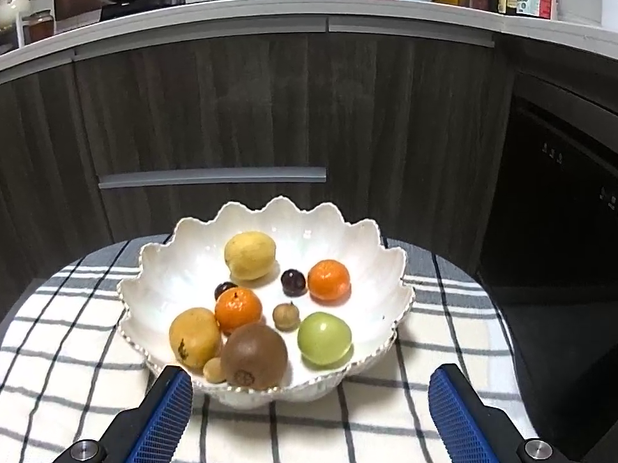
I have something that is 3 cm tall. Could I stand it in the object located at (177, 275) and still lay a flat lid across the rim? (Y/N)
Y

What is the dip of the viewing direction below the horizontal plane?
31°

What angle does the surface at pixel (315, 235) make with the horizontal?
50°

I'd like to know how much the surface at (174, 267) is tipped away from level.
54°

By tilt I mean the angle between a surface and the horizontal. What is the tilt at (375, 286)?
56°

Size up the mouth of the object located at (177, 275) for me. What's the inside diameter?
27 cm

